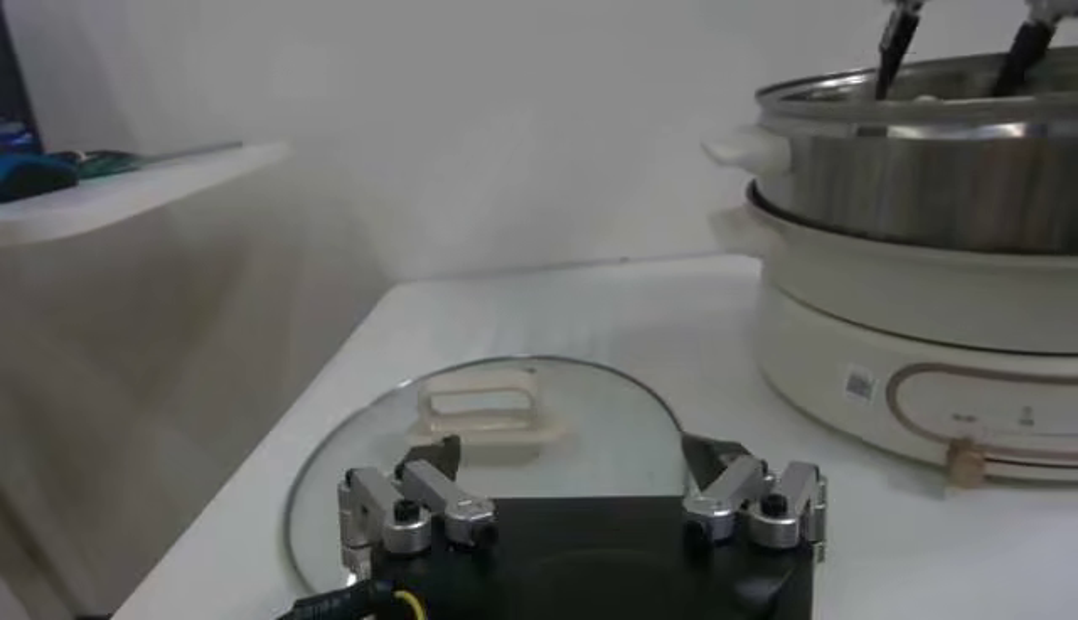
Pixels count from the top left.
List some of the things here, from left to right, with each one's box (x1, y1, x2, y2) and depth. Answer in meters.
- white shelf: [0, 143, 290, 246]; 0.365 m
- glass pot lid: [283, 357, 689, 591]; 0.384 m
- metal steamer pot: [704, 47, 1078, 254]; 0.269 m
- white electric cooker: [704, 49, 1078, 485]; 0.287 m

